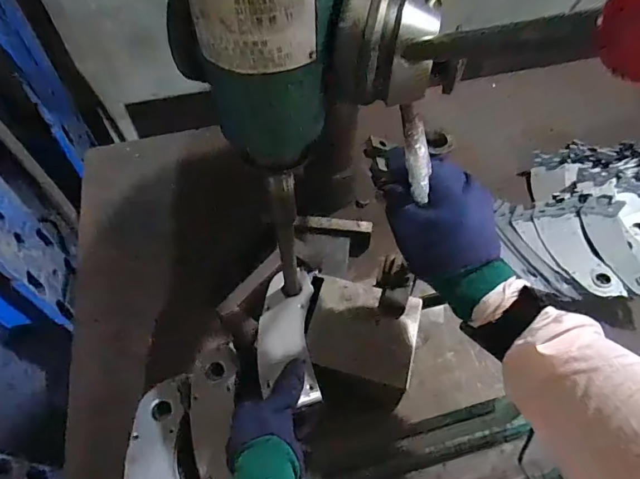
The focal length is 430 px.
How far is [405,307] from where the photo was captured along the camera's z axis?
52.4 cm

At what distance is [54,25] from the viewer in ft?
3.626

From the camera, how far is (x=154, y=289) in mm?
708

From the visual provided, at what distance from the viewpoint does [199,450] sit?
0.517 m

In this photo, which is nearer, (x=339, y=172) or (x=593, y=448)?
(x=593, y=448)

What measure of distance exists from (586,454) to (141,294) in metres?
0.619

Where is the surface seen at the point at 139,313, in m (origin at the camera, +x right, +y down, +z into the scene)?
(-0.285, 0.117, 0.684)

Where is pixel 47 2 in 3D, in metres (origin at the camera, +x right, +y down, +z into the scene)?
(-0.667, -0.580, 1.061)

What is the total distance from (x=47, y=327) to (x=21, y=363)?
13.6cm

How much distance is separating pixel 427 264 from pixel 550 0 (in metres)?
1.470

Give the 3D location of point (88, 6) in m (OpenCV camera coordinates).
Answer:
(-0.591, -0.597, 1.110)

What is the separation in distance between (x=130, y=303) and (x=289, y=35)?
571 millimetres

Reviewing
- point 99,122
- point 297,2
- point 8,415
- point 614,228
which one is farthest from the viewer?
point 99,122

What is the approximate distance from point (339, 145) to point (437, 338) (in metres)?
0.309

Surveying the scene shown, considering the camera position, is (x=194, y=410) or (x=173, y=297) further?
(x=173, y=297)

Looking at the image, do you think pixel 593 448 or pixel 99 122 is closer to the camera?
pixel 593 448

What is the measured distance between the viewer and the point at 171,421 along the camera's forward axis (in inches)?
20.69

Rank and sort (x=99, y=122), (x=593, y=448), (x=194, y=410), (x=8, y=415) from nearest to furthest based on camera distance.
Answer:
(x=593, y=448) < (x=194, y=410) < (x=8, y=415) < (x=99, y=122)

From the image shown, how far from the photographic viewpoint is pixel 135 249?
730 mm

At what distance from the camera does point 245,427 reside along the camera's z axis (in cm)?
44.4

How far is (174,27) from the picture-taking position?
0.971ft

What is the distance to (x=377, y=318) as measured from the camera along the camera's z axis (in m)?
0.527

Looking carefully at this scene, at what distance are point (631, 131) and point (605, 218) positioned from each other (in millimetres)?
318
